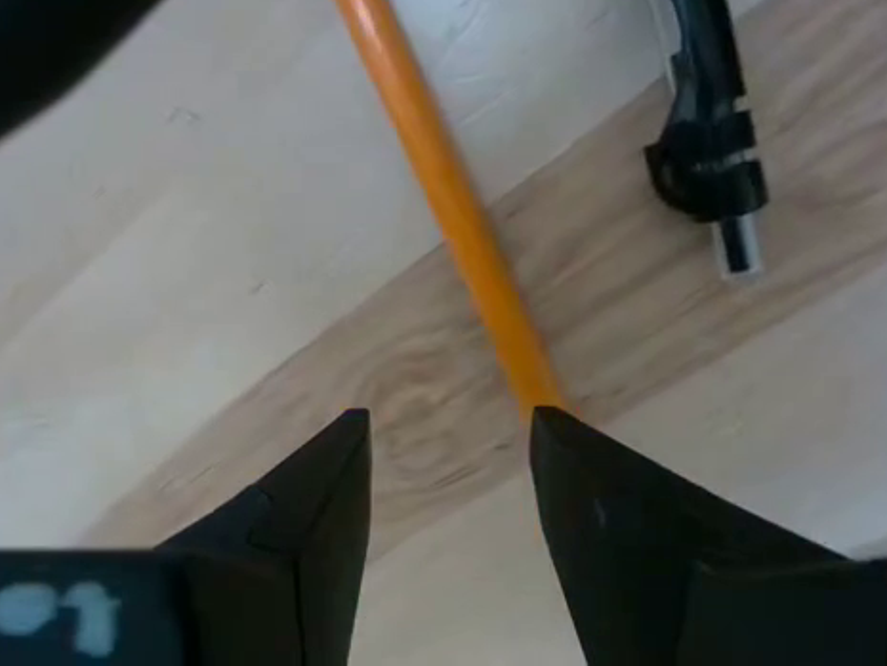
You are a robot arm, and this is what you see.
> Move the end effector until it points at the black pen — how far in each direction, sideways and vertical? A rough figure will do.
You'd go 4 centimeters right and 5 centimeters up.
